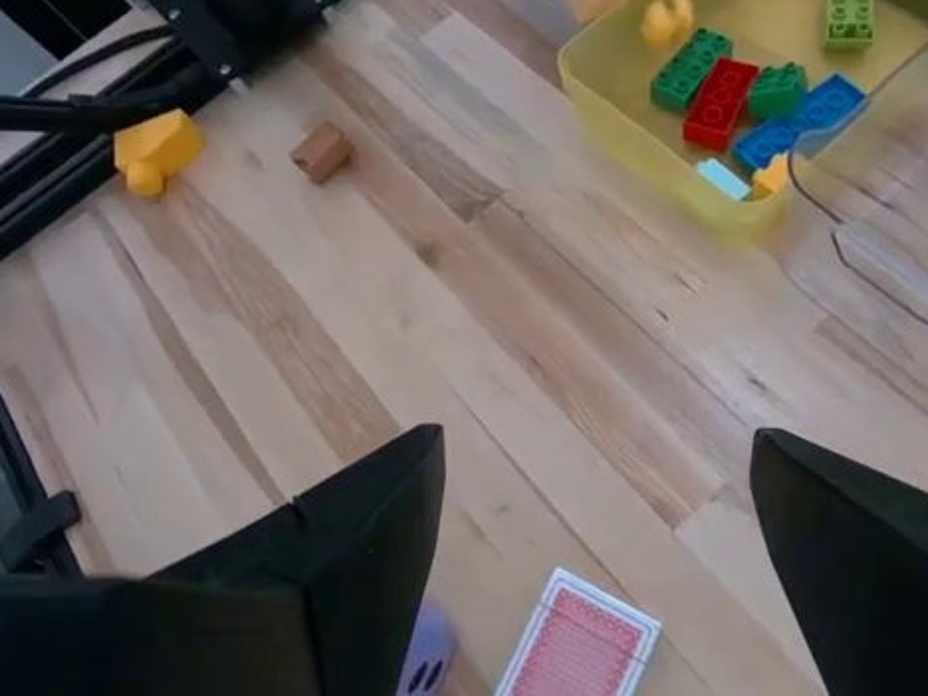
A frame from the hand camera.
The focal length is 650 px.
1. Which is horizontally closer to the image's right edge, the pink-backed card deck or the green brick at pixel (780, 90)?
The green brick
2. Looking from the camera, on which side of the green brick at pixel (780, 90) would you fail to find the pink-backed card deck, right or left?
Right
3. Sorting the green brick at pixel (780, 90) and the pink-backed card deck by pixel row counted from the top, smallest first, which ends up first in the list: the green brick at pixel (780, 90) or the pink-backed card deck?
The green brick
